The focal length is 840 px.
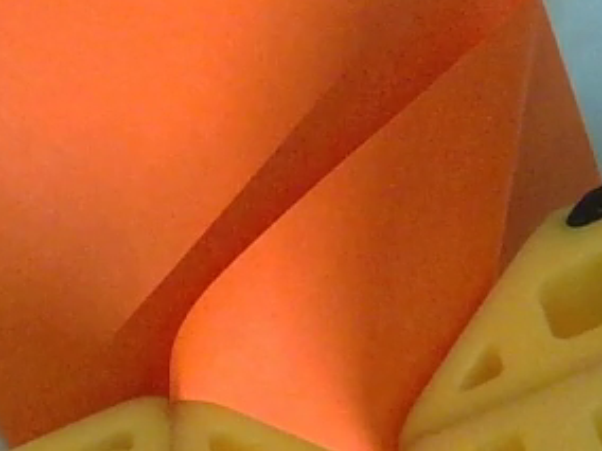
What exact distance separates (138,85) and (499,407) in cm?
5.3

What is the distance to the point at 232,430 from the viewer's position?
0.281ft

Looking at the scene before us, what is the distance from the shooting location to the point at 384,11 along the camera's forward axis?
0.110 m

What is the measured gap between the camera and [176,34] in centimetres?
9.1

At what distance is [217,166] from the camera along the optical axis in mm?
96

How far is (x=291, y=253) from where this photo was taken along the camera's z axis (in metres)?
0.102

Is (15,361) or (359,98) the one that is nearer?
(15,361)

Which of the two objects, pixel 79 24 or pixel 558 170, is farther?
pixel 558 170

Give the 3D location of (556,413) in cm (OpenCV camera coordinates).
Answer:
(2.6, 1.9, 9.3)

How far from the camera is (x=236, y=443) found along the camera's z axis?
8.4cm

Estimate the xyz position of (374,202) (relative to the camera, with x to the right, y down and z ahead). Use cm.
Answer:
(0.9, -0.3, 10.9)

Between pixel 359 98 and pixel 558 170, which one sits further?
pixel 558 170

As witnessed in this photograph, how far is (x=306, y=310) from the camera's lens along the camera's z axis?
10.3 centimetres

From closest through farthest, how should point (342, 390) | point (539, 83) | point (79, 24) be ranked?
1. point (79, 24)
2. point (342, 390)
3. point (539, 83)

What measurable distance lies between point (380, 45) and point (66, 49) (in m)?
0.044

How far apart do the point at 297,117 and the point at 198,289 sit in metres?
0.024

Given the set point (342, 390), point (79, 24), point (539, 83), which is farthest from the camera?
point (539, 83)

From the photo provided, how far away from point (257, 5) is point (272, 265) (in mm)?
31

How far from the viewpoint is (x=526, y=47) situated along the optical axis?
5.02 inches

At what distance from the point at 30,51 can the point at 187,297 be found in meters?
0.033

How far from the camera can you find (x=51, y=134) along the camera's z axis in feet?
0.272

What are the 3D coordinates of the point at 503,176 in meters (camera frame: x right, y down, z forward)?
(0.028, -0.007, 0.124)

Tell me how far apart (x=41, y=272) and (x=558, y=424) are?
5.5 centimetres
